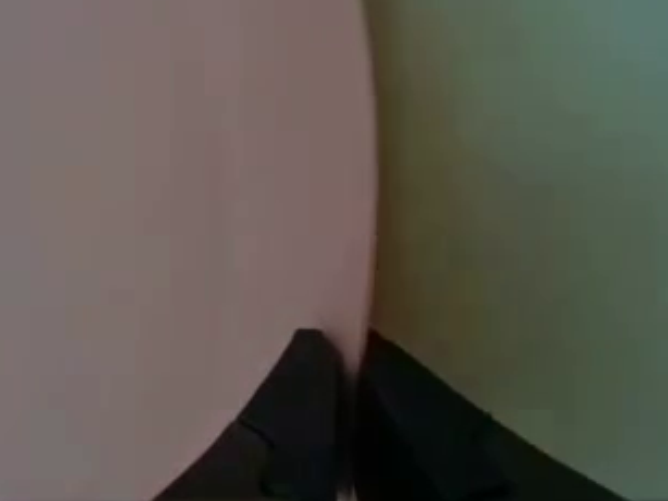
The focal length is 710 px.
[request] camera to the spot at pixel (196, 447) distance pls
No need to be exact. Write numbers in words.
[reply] Thirteen centimetres.
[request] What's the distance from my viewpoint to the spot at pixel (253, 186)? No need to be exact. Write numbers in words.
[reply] Thirteen centimetres.
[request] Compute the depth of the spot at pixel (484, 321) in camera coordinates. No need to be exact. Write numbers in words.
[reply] Thirteen centimetres.
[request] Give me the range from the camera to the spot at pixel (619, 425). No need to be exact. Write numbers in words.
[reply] Thirteen centimetres.
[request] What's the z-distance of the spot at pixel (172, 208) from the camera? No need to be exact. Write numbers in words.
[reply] Thirteen centimetres.
